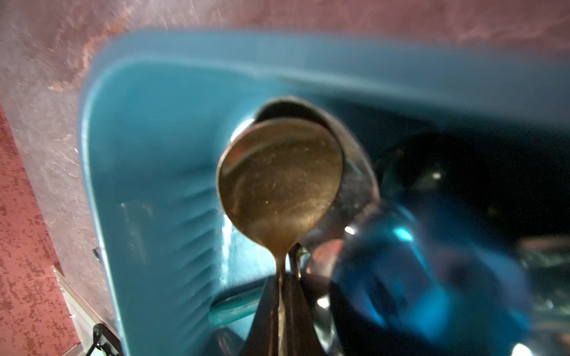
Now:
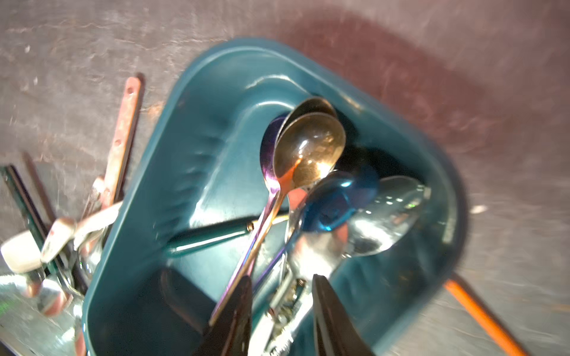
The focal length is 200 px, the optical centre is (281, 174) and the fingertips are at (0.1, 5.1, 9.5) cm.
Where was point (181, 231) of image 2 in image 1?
[219, 293]
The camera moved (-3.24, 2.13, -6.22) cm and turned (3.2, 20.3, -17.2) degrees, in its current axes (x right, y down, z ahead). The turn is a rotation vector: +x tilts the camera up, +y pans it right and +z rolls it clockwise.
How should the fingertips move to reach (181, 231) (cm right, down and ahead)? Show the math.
In image 1: (219, 293)
Lens distortion: small
Corrected for the turn = (219, 293) rotated by (-3.2, -20.3, 17.2) degrees = (75, 298)
Shift in x = 75 - 181 = -106 px
Pixels from centre = 75 - 281 = -206 px
Depth = (focal length · move right - pixels from centre · move ahead) / shift = (200 · (-3.24) - (-206) · (-6.22)) / (-106) = (-648 - 1281.32) / (-106) = -1929.32 / (-106) = 18.2 cm
Right of the camera ≈ -9.1 cm
Down from the camera ≈ 4.9 cm
Offset = (right, down, depth) - fingertips = (-9.1, 4.9, 18.2) - (0.1, 5.1, 9.5) = (-9.2, -0.2, 8.7) cm
If I closed now, would that point be between the fingertips? no
